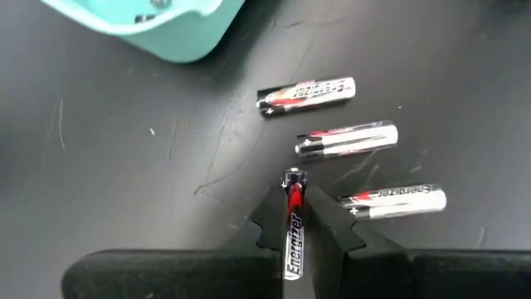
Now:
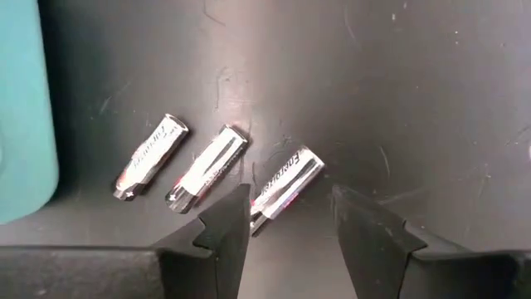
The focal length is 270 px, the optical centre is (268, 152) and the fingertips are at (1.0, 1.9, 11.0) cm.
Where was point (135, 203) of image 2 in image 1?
[261, 120]
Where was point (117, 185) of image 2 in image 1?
[268, 96]
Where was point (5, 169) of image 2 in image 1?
[207, 20]
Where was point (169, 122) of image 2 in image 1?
[350, 83]
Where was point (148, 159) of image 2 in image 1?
[309, 96]
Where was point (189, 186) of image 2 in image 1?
[327, 146]
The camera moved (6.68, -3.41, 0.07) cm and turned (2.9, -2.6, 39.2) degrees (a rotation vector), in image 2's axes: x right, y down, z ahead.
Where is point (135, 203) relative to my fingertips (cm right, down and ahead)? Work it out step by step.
Same point in image 1: (261, 120)
Lens distortion: small
Corrected for the turn = (261, 120) rotated by (-2.9, 2.6, -39.2) degrees = (258, 140)
Parallax in x = 258 - 135 = 123 px
Pixels from centre = 258 - 268 = -10 px
Depth = (focal length · move right - pixels from centre · move ahead) / parallax = (270 · 6.68 - (-10) · 0.07) / 123 = (1803.6 - (-0.7)) / 123 = 1804.3 / 123 = 14.7 cm
Right of the camera = (x - centre x) · depth / focal length = (135 - 268) · 14.7 / 270 = -7.2 cm
Down from the camera = (y - centre y) · depth / focal length = (203 - 152) · 14.7 / 270 = 2.8 cm
Offset = (right, down, depth) - fingertips = (-7.2, 2.8, 14.7) - (1.0, 1.9, 11.0) = (-8.2, 0.9, 3.7) cm
If I closed now, would that point be between the fingertips? no
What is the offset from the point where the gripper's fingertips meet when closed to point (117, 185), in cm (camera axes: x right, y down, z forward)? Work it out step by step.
Same point in image 1: (268, 96)
Lens distortion: small
Corrected for the turn = (268, 96) rotated by (-2.9, 2.6, -39.2) degrees = (249, 118)
Parallax in x = 249 - 117 = 132 px
Pixels from centre = 249 - 268 = -19 px
Depth = (focal length · move right - pixels from centre · move ahead) / parallax = (270 · 6.68 - (-19) · 0.07) / 132 = (1803.6 - (-1.33)) / 132 = 1804.93 / 132 = 13.7 cm
Right of the camera = (x - centre x) · depth / focal length = (117 - 268) · 13.7 / 270 = -7.7 cm
Down from the camera = (y - centre y) · depth / focal length = (185 - 152) · 13.7 / 270 = 1.7 cm
Offset = (right, down, depth) - fingertips = (-7.7, 1.7, 13.7) - (1.0, 1.9, 11.0) = (-8.7, -0.2, 2.7) cm
If I closed now, would that point be between the fingertips? no
